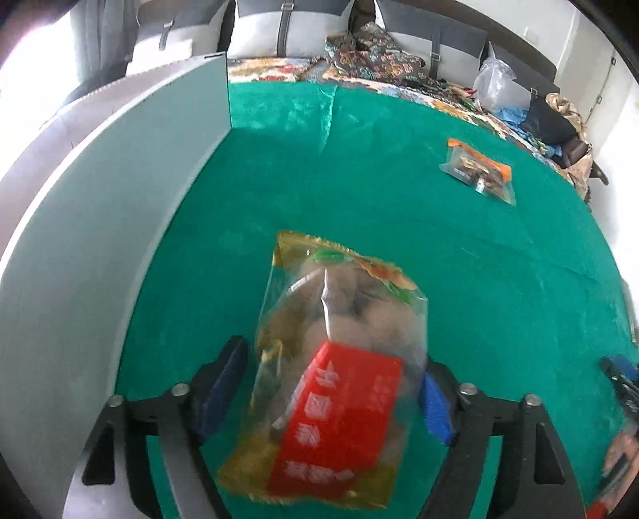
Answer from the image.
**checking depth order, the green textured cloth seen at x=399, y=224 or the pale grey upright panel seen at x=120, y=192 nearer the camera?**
pale grey upright panel

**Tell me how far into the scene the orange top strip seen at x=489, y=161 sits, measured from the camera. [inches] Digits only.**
10.6

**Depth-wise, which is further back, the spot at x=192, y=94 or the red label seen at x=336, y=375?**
spot at x=192, y=94

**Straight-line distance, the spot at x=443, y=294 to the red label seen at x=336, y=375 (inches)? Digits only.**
4.5

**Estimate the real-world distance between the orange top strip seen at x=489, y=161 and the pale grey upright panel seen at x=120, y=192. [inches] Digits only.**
16.2

